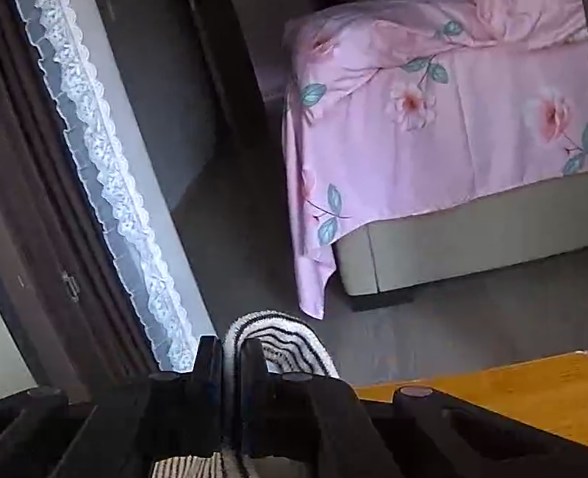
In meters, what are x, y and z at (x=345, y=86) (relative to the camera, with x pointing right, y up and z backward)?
(0.102, 0.286, -1.013)

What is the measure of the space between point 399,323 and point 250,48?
2870 mm

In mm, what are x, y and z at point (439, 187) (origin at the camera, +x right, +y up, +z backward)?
(301, 102, -1102)

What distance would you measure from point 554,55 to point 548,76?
0.045m

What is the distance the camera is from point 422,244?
1186mm

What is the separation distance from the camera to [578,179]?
1.084 m

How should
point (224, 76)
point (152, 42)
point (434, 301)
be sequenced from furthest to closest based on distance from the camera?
point (224, 76) → point (152, 42) → point (434, 301)

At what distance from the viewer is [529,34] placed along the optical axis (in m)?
0.911

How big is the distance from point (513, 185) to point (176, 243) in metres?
0.695

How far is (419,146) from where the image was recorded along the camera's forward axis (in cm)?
106.3

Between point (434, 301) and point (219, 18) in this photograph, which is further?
point (219, 18)

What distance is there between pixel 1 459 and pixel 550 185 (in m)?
1.200

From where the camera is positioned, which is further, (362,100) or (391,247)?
(391,247)

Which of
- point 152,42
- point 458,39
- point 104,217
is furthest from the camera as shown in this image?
point 152,42

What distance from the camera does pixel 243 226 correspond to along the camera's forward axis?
1981 millimetres

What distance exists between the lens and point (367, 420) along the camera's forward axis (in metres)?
0.084

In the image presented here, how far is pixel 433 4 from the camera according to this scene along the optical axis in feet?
3.332

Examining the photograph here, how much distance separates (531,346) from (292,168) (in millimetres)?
614

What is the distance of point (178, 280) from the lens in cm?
87.7

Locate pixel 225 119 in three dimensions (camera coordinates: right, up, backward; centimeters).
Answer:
(-38.4, 67.8, -306.8)

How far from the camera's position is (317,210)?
43.99 inches

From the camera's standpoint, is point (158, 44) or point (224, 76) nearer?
point (158, 44)

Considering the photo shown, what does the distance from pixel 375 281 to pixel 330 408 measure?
1170 millimetres
